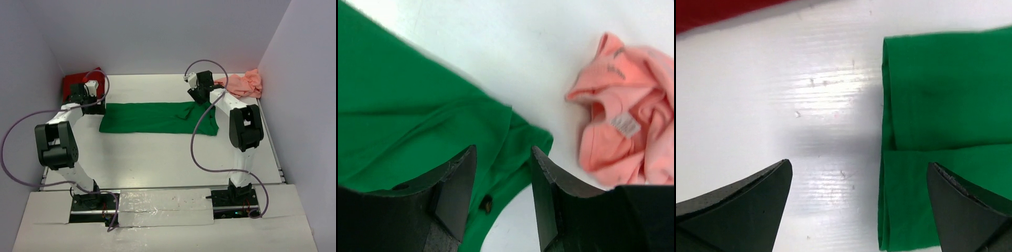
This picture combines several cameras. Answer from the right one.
- so is the green shirt seen at (968, 110) left of the tool tip or what
Write 1 for yes and 0 for no.
= 0
- What is the separation between the fingertips and the red shirt seen at (732, 5) (inches)? Just the number.
= 6
